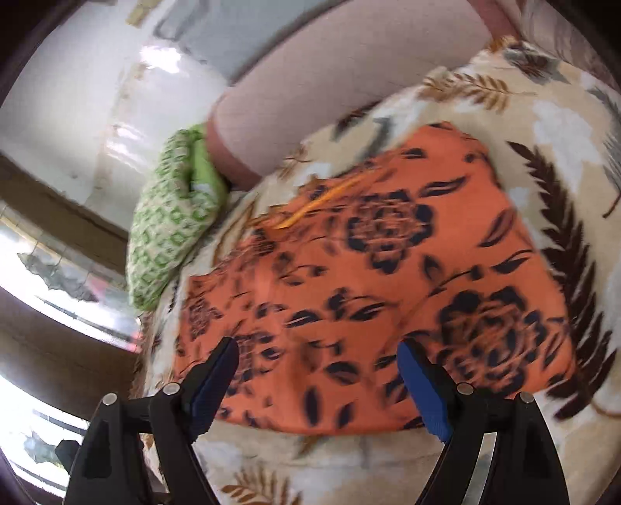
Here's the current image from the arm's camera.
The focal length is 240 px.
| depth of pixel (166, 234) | 48.5 cm |
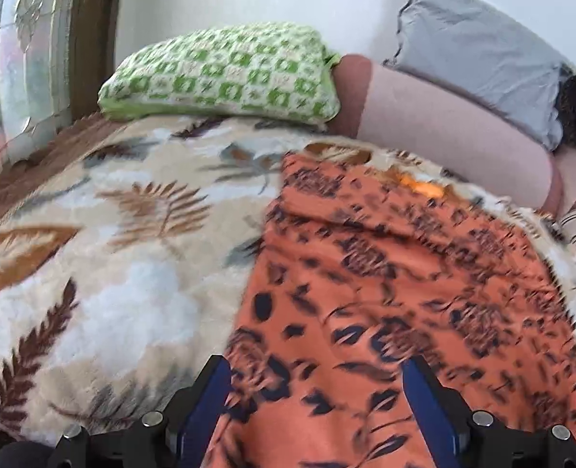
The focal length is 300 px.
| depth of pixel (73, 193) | 32.2 cm |
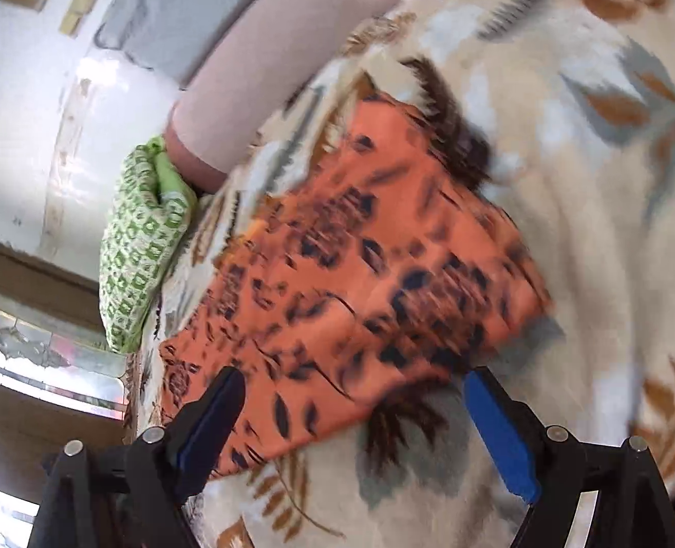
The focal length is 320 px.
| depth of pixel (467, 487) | 12.8 cm |
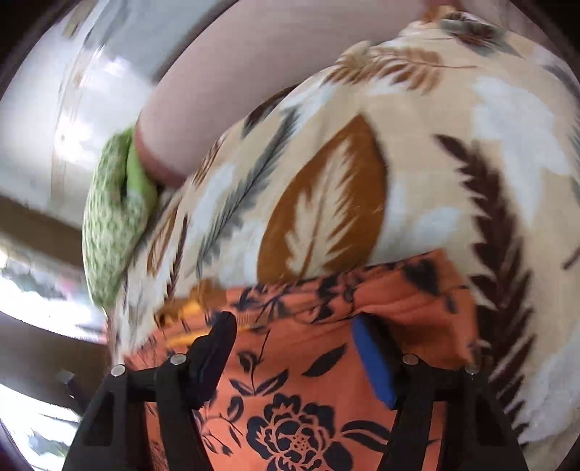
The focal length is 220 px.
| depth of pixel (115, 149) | 45.7 cm |
